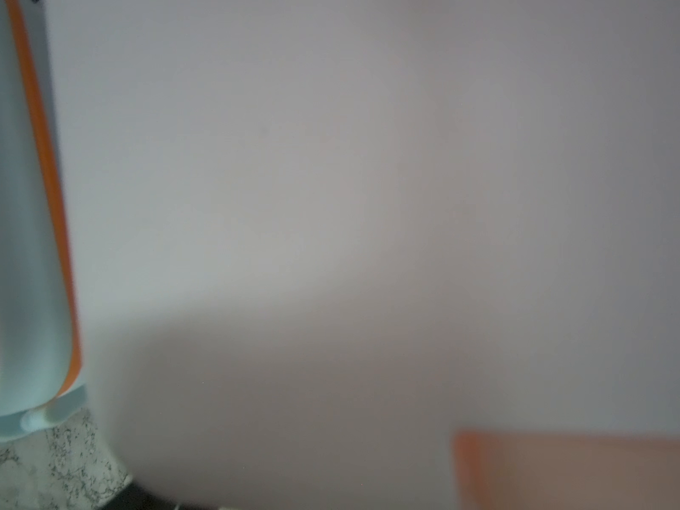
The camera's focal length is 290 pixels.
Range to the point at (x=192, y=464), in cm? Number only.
6.8
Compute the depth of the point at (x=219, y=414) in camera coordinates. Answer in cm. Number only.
8.2
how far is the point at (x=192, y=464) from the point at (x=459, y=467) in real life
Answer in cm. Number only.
12.4
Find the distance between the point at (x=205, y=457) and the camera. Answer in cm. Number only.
7.4
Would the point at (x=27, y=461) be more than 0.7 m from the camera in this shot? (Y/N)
N
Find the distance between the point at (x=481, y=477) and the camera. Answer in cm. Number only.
8.3
